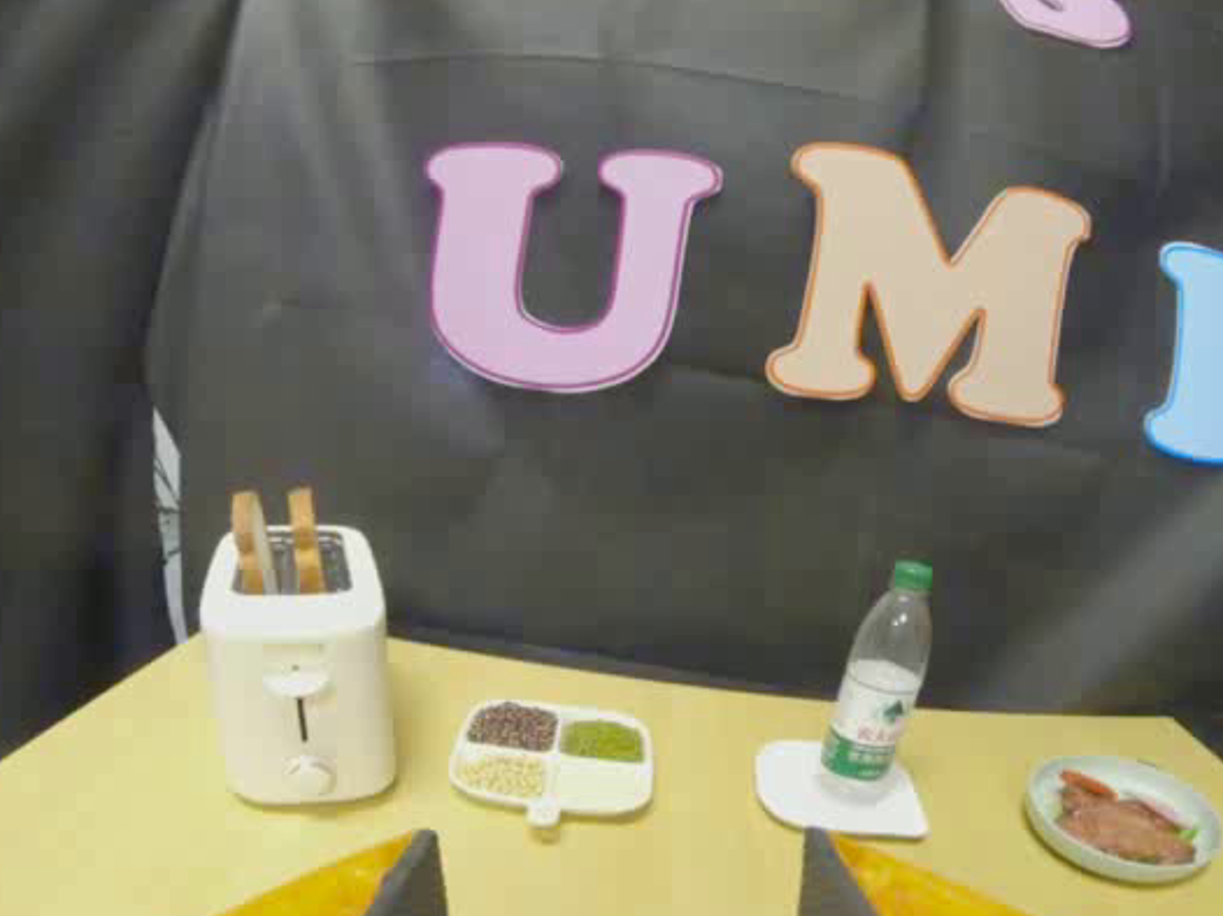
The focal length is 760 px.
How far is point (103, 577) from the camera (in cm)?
77.9
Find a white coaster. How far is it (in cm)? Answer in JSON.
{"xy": [877, 812], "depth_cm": 55.8}
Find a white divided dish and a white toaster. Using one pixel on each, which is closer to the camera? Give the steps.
White divided dish: at (589, 784), depth ≈ 54.6 cm
White toaster: at (298, 645), depth ≈ 44.3 cm
Depths: 44.3 < 54.6
Answer: white toaster
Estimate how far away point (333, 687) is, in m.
0.462
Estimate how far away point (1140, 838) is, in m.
0.483
